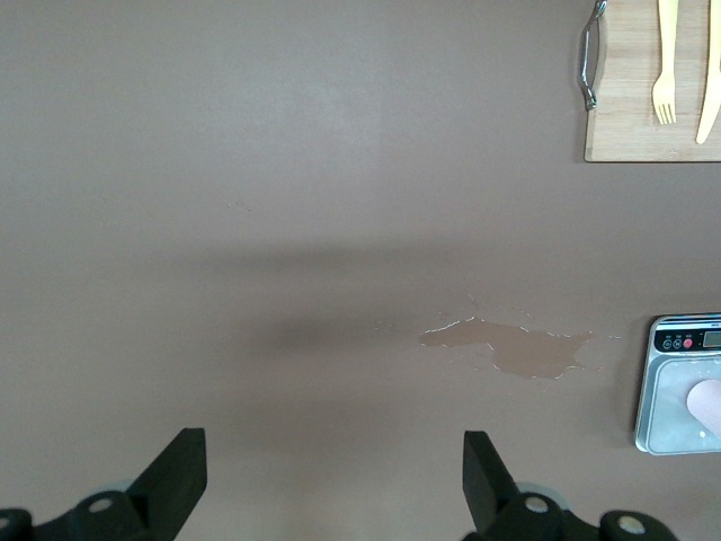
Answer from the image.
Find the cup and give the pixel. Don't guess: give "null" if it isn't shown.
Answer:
null
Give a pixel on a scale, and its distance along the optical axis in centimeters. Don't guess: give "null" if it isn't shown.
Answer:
(x=674, y=389), 57.8cm
